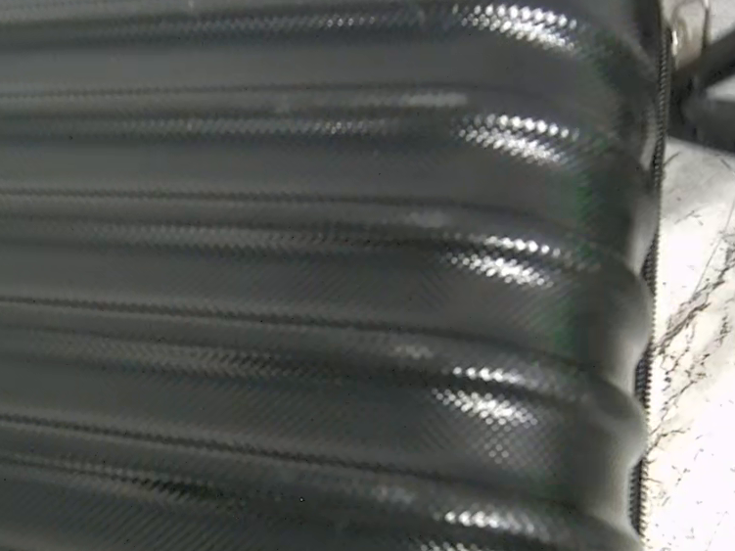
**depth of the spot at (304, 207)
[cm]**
10.5

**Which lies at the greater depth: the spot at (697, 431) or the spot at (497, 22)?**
spot at (697, 431)

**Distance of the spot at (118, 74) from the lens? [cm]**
12.0

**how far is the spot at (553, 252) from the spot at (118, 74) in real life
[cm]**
8.0

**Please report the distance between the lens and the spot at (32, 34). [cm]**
12.7

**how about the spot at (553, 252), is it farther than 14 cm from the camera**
no

